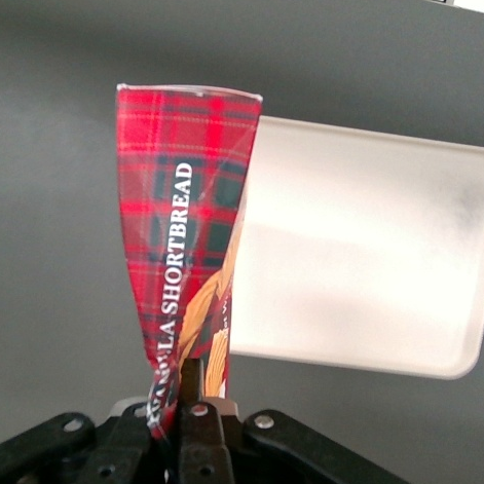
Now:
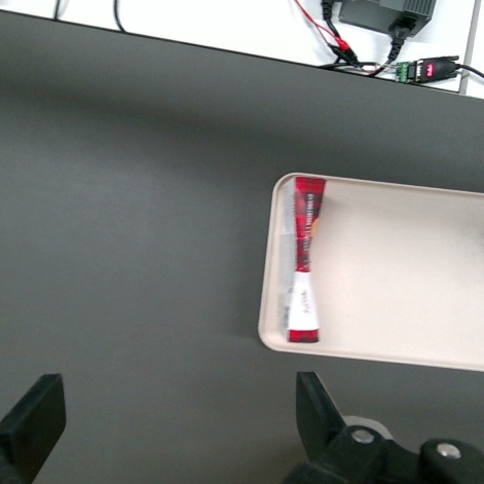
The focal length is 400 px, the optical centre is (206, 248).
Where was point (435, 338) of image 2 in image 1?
[386, 334]
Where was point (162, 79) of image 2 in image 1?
out of view
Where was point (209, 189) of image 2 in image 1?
[93, 128]
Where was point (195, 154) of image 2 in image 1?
[75, 79]
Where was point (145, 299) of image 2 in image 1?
[9, 273]
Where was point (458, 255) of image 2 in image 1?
[425, 227]
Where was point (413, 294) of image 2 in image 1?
[362, 277]
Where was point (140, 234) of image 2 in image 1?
[1, 187]
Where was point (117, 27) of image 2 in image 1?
out of view
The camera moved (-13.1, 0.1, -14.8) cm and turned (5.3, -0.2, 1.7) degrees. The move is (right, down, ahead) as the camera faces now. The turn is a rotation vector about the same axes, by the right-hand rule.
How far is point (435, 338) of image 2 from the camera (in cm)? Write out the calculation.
Same point in image 1: (386, 334)
Lens distortion: small
Corrected for the turn = (386, 334) rotated by (-5.3, 0.2, -1.7) degrees = (395, 368)
Disparity in x = 395 − 435 = -40 px
Pixels from centre = 395 − 206 = 189 px
Depth = (focal length × move right − pixels from centre × move ahead) ÷ disparity = (400 × (-13.1) − 189 × (-14.8)) ÷ (-40) = (-5240 − (-2797.2)) ÷ (-40) = -2442.8 ÷ (-40) = 61.1 cm
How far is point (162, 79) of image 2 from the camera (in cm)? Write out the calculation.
Same point in image 1: out of view, so can't triangulate
Estimated depth ≈ 60.1 cm
